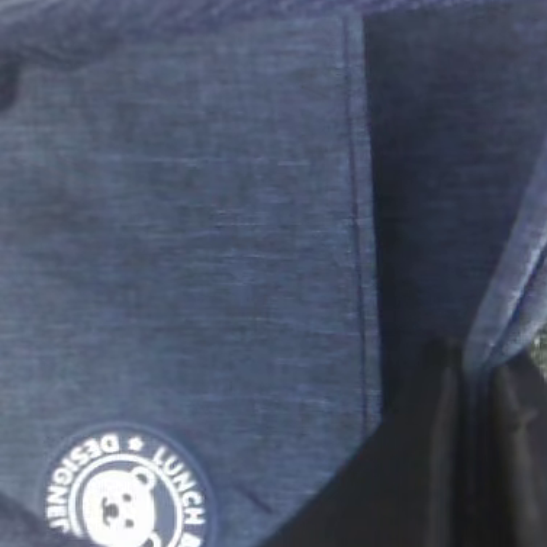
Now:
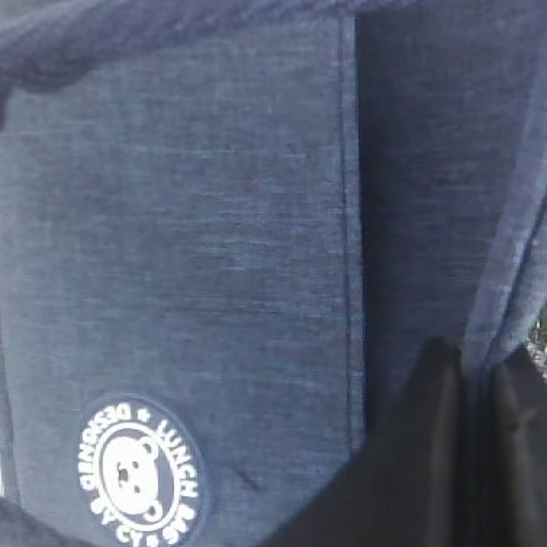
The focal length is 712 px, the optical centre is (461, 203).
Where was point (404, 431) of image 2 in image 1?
on the gripper
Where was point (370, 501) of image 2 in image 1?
on the gripper
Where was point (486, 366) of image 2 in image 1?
on the gripper
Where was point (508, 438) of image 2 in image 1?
on the gripper
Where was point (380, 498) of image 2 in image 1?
on the gripper
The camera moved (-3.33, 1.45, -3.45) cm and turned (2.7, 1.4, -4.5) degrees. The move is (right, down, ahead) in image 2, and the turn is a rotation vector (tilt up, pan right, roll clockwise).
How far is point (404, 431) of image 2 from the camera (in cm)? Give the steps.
Same point in image 1: it moves with the camera, so can't triangulate
Depth by eye ~ 8.8 cm
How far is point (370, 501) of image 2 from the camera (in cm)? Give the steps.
Same point in image 1: it moves with the camera, so can't triangulate
Depth by eye ~ 7.3 cm
